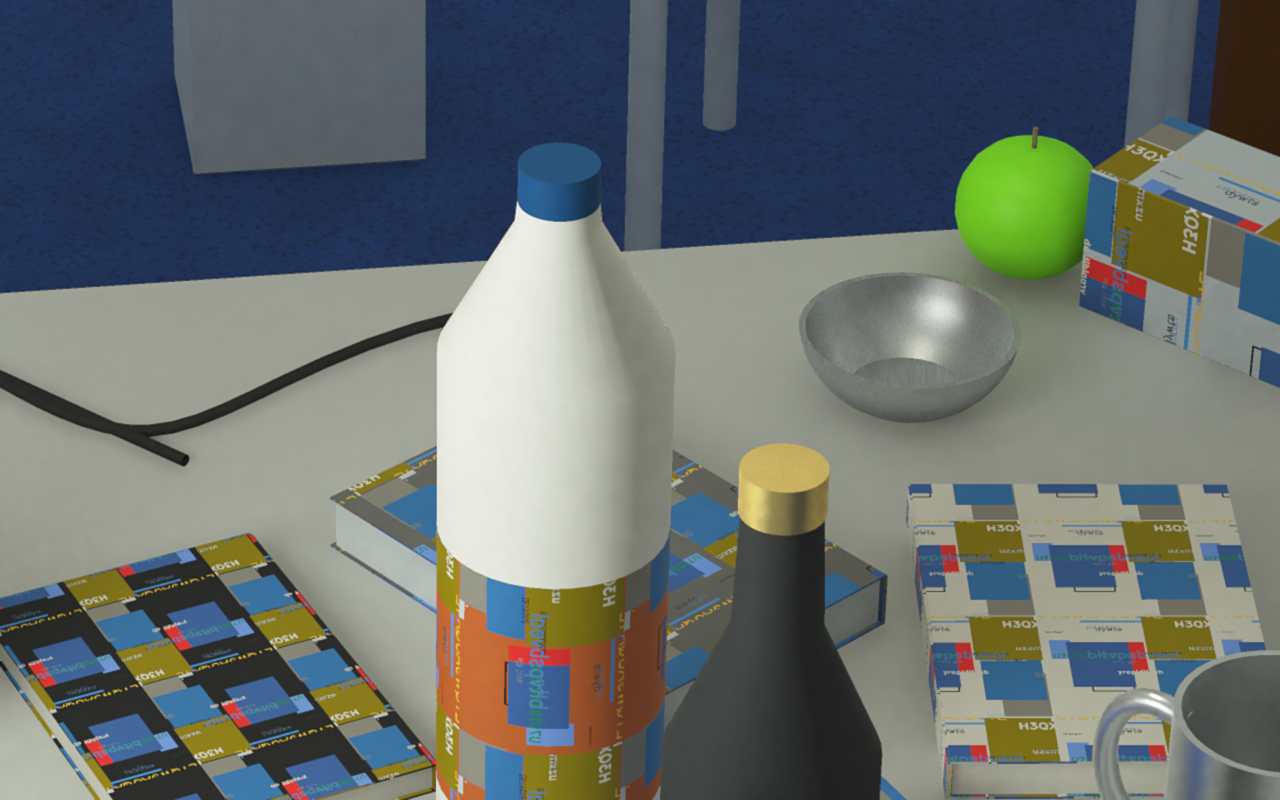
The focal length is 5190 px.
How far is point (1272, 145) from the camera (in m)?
4.333
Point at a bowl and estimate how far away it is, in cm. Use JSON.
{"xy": [909, 344], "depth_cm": 235.0}
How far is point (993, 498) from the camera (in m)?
2.225
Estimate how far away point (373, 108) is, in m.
4.294
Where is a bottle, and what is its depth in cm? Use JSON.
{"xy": [553, 509], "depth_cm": 189.9}
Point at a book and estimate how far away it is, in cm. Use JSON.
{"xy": [1068, 623], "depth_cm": 214.6}
